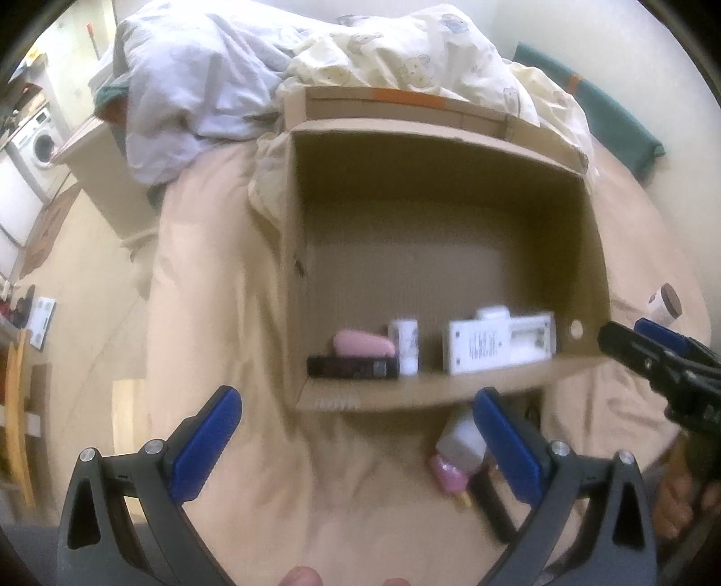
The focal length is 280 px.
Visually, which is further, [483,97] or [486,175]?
[483,97]

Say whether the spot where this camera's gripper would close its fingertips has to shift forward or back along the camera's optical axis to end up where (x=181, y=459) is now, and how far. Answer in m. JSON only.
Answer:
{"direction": "back", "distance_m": 0.071}

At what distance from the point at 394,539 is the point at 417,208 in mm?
322

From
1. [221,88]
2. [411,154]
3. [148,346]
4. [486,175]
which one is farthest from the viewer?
[221,88]

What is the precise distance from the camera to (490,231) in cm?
28.0

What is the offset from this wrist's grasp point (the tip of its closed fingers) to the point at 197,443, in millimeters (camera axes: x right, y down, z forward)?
(-51, 8, -61)

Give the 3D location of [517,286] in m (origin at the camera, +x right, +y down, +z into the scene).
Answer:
(0.179, -0.023, 0.275)

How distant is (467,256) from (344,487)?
253 millimetres

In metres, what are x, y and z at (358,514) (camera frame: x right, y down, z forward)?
(0.000, 0.176, 0.188)

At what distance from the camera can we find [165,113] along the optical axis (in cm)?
24.7

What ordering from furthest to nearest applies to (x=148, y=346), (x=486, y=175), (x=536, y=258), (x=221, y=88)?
1. (x=221, y=88)
2. (x=536, y=258)
3. (x=148, y=346)
4. (x=486, y=175)

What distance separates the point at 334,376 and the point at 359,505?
4.61 inches

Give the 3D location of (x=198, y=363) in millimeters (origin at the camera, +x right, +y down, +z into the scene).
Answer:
(-157, 56, 237)

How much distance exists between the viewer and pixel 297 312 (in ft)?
0.647

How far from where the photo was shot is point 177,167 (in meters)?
0.335

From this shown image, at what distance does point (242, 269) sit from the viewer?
283 mm

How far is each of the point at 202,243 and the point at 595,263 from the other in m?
0.436

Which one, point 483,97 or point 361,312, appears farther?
point 483,97

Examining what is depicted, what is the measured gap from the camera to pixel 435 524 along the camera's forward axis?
0.602ft

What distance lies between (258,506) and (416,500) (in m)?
0.137

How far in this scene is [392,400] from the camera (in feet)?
0.533

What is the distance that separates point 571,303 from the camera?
235mm

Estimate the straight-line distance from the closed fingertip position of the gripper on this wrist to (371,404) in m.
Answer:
0.033

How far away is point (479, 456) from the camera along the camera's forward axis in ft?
0.616

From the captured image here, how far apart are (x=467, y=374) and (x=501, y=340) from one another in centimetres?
4.8

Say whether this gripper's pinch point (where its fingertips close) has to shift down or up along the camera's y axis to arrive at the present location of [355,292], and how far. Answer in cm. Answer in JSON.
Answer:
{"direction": "up", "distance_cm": 4.8}

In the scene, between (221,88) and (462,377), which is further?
(221,88)
